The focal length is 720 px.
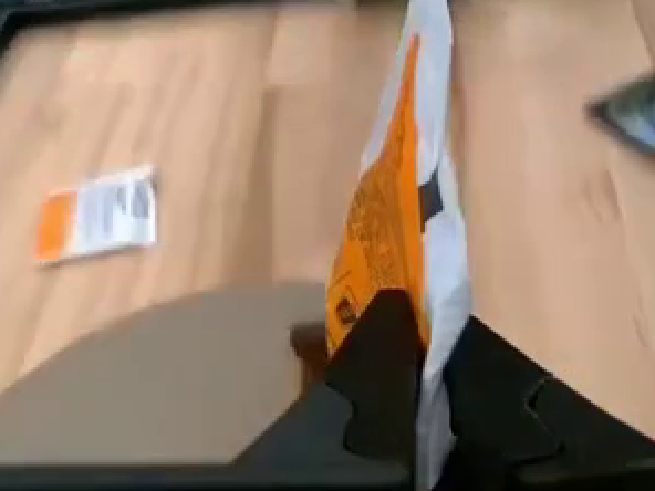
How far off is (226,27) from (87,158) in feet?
0.547

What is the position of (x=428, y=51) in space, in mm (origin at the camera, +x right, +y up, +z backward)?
(16, 30, -110)

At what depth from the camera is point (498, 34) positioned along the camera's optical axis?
1.736ft

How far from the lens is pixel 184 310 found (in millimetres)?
423

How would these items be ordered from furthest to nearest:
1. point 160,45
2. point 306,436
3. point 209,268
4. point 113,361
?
point 160,45 > point 209,268 > point 113,361 > point 306,436

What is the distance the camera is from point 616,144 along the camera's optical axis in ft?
1.454

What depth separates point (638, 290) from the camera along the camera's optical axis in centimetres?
37.9

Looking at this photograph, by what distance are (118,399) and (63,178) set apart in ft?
0.632

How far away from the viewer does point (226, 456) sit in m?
0.364

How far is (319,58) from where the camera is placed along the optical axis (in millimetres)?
549

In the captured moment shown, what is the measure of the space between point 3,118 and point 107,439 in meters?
0.313

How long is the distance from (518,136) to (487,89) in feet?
0.168

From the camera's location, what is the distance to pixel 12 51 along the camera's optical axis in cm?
63.0

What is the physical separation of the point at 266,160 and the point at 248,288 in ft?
0.348

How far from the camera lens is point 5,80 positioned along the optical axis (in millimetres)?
602

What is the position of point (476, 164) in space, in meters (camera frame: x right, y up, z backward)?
(0.095, 0.052, -0.453)

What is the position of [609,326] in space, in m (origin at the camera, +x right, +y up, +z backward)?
(0.146, -0.042, -0.369)

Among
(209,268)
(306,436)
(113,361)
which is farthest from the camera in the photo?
(209,268)

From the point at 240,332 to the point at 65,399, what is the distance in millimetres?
101

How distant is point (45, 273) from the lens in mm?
461

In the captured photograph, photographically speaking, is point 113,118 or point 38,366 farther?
point 113,118

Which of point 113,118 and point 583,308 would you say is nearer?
point 583,308

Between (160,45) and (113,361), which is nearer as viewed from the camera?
(113,361)
